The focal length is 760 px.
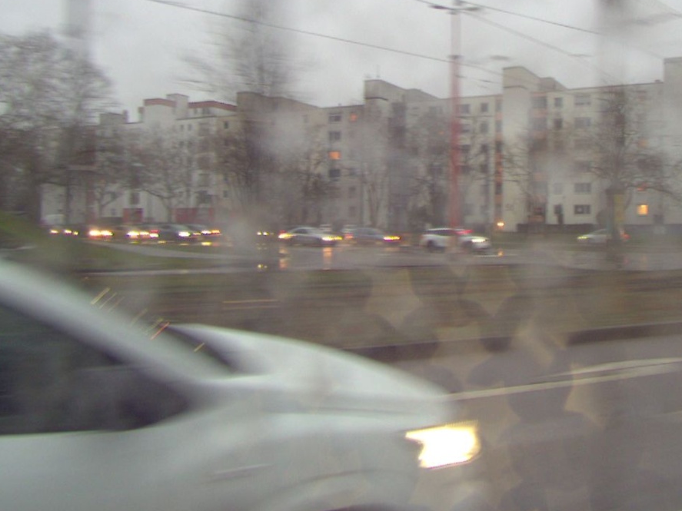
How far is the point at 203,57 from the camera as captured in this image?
71.7 feet

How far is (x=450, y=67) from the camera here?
38094 millimetres

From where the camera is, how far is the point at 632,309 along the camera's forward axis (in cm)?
1074

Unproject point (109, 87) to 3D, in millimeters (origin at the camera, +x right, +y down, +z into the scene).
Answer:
(-13495, -9496, 45068)

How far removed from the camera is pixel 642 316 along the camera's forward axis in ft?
33.1

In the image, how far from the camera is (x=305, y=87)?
21.6m

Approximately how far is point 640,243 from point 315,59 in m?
13.1

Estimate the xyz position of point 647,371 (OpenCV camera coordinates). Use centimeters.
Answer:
(306, 110, 738)

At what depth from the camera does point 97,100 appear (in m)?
45.5

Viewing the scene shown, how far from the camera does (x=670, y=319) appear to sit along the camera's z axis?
10.3 meters

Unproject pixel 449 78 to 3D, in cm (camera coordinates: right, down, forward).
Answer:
(563, -874, 3824)

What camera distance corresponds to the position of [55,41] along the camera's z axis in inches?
1757

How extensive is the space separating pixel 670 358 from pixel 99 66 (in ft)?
139

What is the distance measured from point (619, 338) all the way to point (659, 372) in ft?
7.76

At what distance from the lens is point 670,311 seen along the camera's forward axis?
34.7ft

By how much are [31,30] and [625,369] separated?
44.7 meters

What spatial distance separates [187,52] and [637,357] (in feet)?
52.8

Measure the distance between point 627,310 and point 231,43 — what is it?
1367cm
